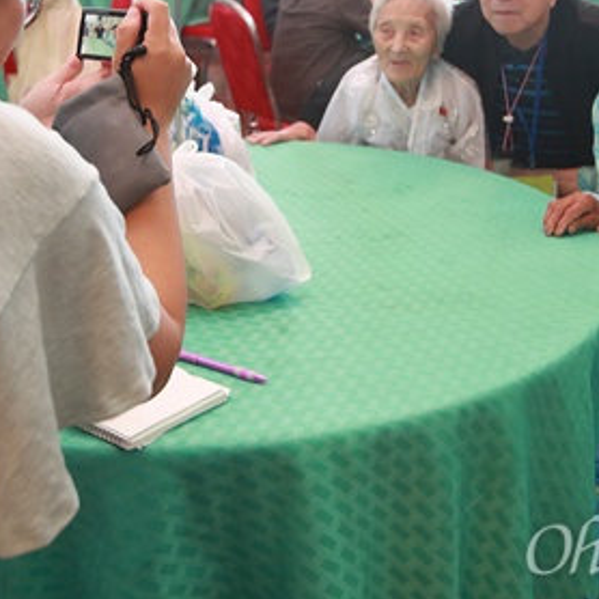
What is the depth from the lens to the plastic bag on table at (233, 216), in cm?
156.9
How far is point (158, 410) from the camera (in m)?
1.243
